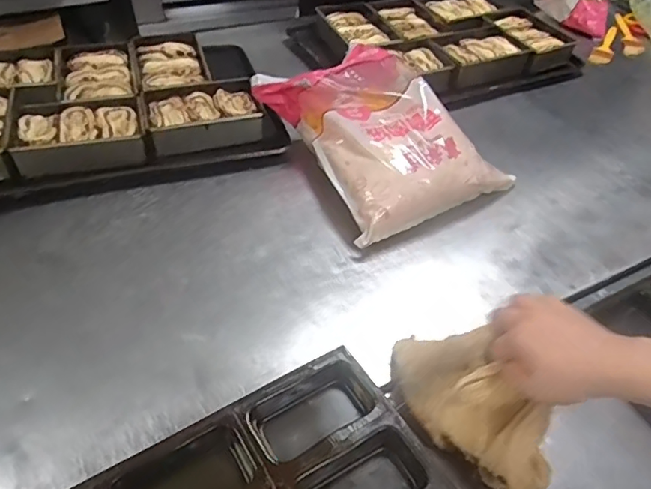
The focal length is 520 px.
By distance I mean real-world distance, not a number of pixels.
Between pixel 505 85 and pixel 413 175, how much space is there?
0.444 meters

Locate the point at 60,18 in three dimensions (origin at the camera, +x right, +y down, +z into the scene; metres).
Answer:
(-1.171, -1.000, 2.363)

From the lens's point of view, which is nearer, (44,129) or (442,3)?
(44,129)

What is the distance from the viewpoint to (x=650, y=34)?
3.984 feet

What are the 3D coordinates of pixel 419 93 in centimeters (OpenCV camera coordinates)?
(15.3, -24.6, 83.9)

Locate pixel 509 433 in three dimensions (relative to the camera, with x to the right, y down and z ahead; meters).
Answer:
(0.180, 0.186, 0.501)

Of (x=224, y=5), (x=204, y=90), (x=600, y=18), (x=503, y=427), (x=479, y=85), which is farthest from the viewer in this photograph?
(x=224, y=5)

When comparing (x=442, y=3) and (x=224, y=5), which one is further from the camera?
(x=224, y=5)

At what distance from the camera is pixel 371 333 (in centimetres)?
66.6

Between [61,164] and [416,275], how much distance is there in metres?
0.609

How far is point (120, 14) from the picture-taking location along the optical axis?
2.453 m

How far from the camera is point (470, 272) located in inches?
29.45

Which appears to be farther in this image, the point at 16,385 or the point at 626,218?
the point at 626,218

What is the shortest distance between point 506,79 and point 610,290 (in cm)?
53.1

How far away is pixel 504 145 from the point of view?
37.47 inches

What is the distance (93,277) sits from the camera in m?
0.718

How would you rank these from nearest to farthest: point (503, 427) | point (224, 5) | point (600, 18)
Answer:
1. point (503, 427)
2. point (600, 18)
3. point (224, 5)

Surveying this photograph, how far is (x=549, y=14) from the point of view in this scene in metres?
1.330

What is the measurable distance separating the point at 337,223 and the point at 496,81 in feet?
1.748

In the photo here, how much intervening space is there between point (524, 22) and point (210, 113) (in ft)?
2.437

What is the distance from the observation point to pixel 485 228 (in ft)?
2.674

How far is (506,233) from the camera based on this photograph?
2.658 feet

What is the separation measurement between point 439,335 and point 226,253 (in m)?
0.322
